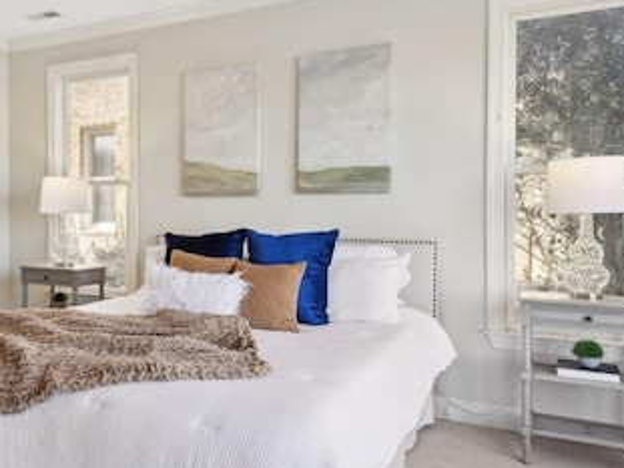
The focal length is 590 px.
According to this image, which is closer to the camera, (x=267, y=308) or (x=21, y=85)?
(x=267, y=308)

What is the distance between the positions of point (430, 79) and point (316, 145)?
2.57ft

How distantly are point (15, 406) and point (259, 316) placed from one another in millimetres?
1254

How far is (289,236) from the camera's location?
11.6 ft

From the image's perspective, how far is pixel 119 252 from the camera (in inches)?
178

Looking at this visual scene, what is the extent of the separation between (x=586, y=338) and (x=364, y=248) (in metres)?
1.23

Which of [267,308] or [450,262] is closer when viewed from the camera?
[267,308]

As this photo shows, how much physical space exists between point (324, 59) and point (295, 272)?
1.45 metres

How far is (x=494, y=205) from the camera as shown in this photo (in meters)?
3.36

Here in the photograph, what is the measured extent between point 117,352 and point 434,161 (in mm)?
2115

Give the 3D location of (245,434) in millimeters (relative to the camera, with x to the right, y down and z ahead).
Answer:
(-194, 564, 1675)

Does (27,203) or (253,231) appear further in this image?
(27,203)

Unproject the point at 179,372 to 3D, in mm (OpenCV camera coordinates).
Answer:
(-461, 471, 1998)

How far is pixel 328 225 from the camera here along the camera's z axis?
3.77 meters

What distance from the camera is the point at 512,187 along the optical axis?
3.36 meters

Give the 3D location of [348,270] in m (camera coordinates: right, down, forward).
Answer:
(0.18, 0.19, 3.27)

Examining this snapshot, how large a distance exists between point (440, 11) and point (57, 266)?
10.4 feet

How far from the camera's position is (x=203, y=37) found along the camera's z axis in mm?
4086

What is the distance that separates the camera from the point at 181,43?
4.15m

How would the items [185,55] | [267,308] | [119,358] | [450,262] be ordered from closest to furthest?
[119,358] < [267,308] < [450,262] < [185,55]

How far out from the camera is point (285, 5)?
3.83 m

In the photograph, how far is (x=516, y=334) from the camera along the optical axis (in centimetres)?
335

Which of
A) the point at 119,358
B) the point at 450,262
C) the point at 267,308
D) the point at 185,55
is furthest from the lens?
the point at 185,55
